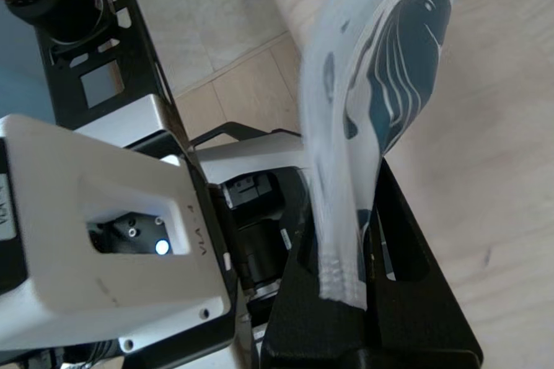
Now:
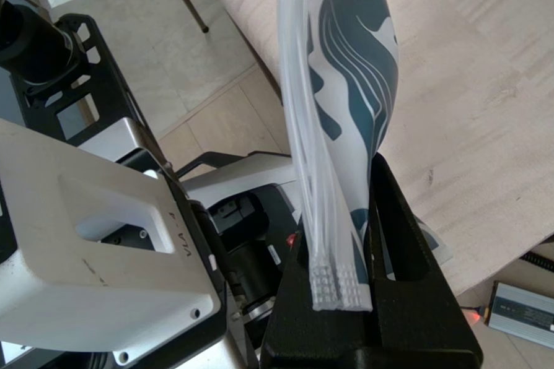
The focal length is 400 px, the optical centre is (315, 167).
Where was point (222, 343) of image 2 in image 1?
[228, 349]
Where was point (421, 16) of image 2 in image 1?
[506, 61]
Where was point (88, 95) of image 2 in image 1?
[114, 62]
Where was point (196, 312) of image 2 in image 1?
[205, 312]
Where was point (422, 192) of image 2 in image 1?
[475, 273]
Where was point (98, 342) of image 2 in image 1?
[103, 335]
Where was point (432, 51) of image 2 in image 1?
[512, 107]
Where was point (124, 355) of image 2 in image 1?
[129, 343]
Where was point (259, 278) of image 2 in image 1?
[267, 260]
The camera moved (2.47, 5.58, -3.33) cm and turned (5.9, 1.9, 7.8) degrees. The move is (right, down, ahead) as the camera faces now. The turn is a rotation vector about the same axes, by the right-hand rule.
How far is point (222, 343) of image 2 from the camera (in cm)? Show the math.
Match in image 1: (228, 349)
Lens distortion: small
With the camera's turn undone = (228, 349) rotated by (-5.9, -1.9, -7.8) degrees = (239, 415)
Disparity in y = 415 - 343 = 72 px
Pixels from centre = 415 - 167 = 248 px
Depth = (focal length · move down - pixels from centre · move ahead) / disparity = (400 · 5.58 - 248 · (-3.33)) / 72 = (2232 - (-825.84)) / 72 = 3057.84 / 72 = 42.5 cm
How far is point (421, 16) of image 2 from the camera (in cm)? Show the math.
Match in image 1: (506, 61)
Lens distortion: small
With the camera's turn undone = (506, 61) rotated by (-5.9, -1.9, -7.8) degrees = (473, 82)
Disparity in y = 82 - 16 = 66 px
Pixels from centre = 82 - 167 = -85 px
Depth = (focal length · move down - pixels from centre · move ahead) / disparity = (400 · 5.58 - (-85) · (-3.33)) / 66 = (2232 - 283.05) / 66 = 1948.95 / 66 = 29.5 cm
